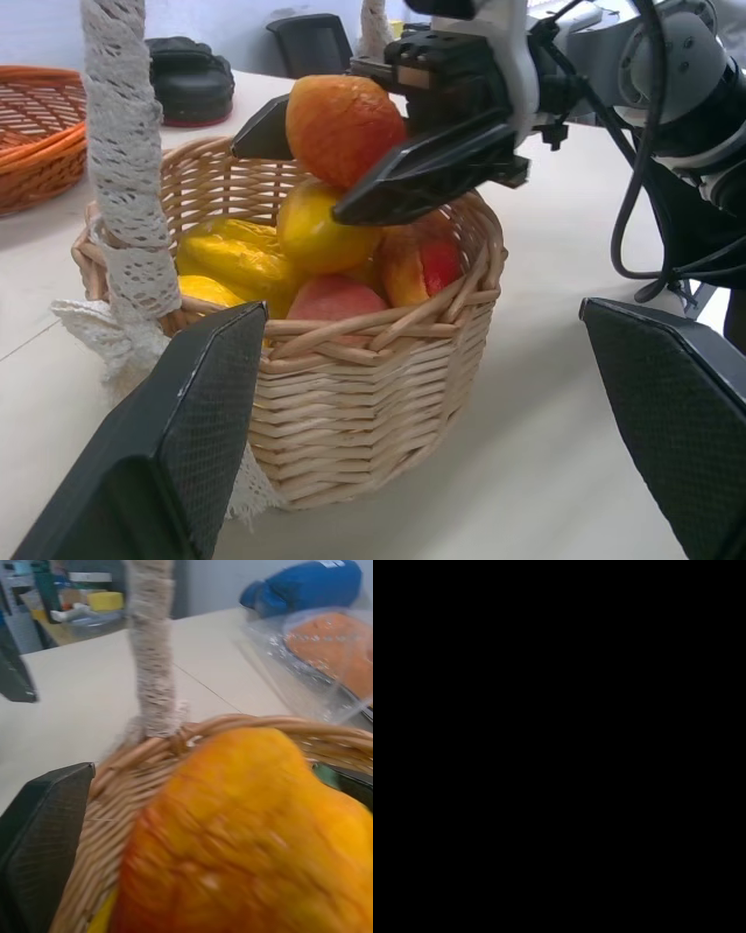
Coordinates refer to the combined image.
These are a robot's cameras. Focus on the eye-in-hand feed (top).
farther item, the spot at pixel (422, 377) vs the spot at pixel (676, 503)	spot at pixel (422, 377)
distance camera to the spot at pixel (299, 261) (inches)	8.4
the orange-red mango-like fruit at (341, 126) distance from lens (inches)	7.1
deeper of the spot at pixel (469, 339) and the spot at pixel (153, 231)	spot at pixel (469, 339)
